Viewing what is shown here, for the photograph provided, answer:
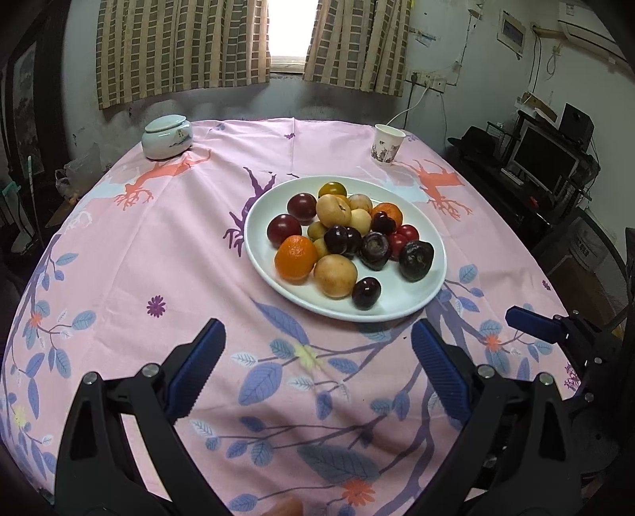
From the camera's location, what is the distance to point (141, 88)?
0.728 metres

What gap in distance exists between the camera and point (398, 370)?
0.206m

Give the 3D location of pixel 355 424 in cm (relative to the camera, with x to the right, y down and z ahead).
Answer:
(3.2, 14.5, 16.5)

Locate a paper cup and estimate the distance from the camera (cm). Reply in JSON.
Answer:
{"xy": [387, 143], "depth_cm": 47.8}

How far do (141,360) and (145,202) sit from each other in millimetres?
281

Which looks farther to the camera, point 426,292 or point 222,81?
point 222,81

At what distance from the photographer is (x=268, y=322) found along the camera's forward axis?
22.3cm

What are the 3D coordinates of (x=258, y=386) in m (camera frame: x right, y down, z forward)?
(-0.050, 0.115, 0.183)

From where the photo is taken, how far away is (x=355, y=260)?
296mm

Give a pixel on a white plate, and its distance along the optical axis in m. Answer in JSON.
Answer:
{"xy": [432, 286], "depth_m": 0.253}

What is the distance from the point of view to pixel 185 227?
30.7 centimetres

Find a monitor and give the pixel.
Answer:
[544,158]

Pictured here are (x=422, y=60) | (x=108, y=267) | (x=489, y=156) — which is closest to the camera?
(x=108, y=267)

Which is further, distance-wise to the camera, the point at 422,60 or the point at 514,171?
the point at 514,171

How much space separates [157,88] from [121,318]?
116.8cm

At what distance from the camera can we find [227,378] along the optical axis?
0.182 metres

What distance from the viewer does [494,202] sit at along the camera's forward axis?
35.40 inches

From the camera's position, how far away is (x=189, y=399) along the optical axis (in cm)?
6.9

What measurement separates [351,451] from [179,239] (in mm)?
312

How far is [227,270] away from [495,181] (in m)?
1.196

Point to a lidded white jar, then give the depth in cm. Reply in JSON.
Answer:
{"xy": [168, 135], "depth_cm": 43.1}
